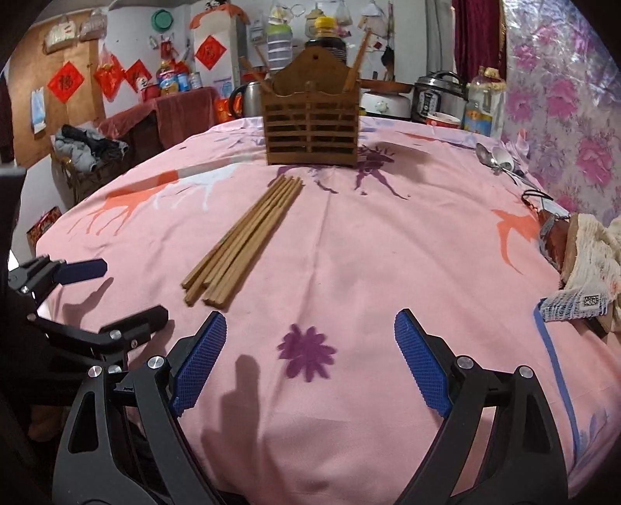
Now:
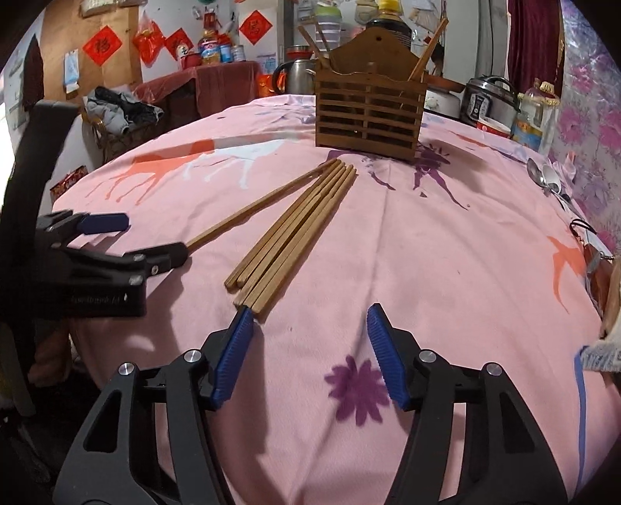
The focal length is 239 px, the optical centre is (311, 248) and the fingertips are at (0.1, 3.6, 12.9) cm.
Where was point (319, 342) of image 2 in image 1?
[271, 319]
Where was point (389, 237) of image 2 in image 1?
[330, 233]
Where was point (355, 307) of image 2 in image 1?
[300, 289]
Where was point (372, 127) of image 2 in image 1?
[315, 140]
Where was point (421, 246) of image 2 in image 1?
[360, 236]
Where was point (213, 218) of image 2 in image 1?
[182, 238]
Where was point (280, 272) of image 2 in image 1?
[237, 272]
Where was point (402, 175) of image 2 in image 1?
[345, 179]
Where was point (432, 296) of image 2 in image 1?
[369, 274]
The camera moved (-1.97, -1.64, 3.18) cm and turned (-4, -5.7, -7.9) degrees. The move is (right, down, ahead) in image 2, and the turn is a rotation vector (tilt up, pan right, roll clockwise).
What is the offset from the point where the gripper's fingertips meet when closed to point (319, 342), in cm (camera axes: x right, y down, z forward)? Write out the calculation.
Match in image 1: (271, 319)
Lens distortion: small
Without the rotation = (271, 319) rotated by (4, 5.7, 7.9) degrees = (288, 296)
Disparity in y = 296 − 342 = -46 px
Pixels from centre = 296 − 248 = 48 px
Depth = (focal length × move down − pixels from centre × move ahead) ÷ disparity = (239 × (-1.64) − 48 × 3.18) ÷ (-46) = (-391.96 − 152.64) ÷ (-46) = -544.6 ÷ (-46) = 11.8 cm
Right of the camera ≈ 0.4 cm
Down from the camera ≈ 4.9 cm
From the fingertips = (right, down, depth) − fingertips = (0.4, 4.9, 11.8) − (0.1, 3.6, 12.9) = (0.3, 1.3, -1.1) cm
Between the fingers? yes
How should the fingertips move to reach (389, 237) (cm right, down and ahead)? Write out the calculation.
Match in image 1: (330, 233)
Lens distortion: too large to triangulate
Depth ≈ 17.7 cm
Right of the camera ≈ 6.1 cm
Down from the camera ≈ -0.8 cm
From the fingertips = (right, down, depth) − fingertips = (6.1, -0.8, 17.7) − (0.1, 3.6, 12.9) = (6.0, -4.4, 4.8) cm
Between the fingers? no
